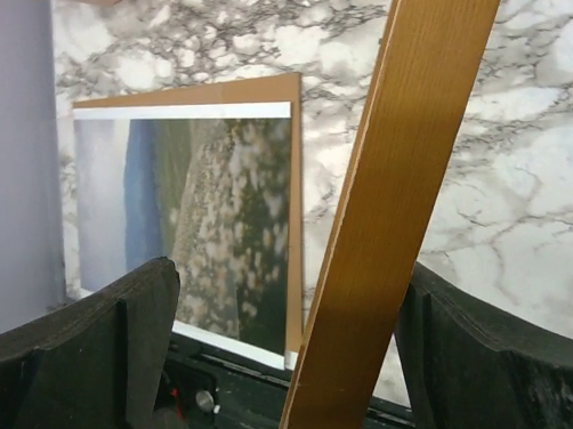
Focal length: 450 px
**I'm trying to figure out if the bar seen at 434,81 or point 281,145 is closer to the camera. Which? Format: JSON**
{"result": "bar seen at 434,81"}

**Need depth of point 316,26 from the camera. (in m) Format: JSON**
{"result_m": 0.45}

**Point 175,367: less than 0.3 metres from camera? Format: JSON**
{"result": false}

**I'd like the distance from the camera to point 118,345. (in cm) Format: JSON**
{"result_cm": 10}

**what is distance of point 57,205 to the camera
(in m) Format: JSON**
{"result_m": 0.74}

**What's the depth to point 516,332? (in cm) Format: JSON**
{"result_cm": 8}

